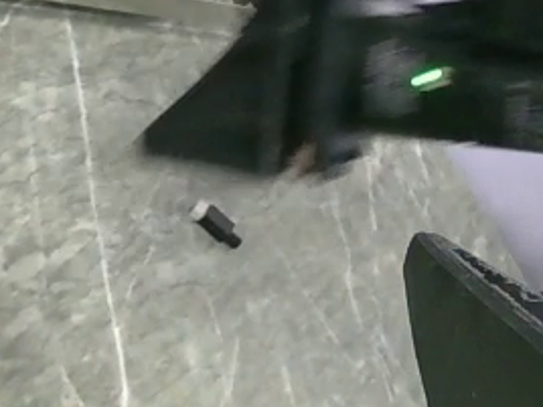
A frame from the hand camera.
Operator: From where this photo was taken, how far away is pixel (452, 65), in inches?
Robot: 13.1 inches
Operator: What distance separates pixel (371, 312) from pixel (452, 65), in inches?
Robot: 12.6 inches
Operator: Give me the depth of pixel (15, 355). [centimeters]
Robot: 40.5 centimeters
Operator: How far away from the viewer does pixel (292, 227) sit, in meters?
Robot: 0.605 meters
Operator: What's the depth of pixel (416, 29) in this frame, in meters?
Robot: 0.342 meters
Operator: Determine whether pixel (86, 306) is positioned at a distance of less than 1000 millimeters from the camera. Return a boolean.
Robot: true
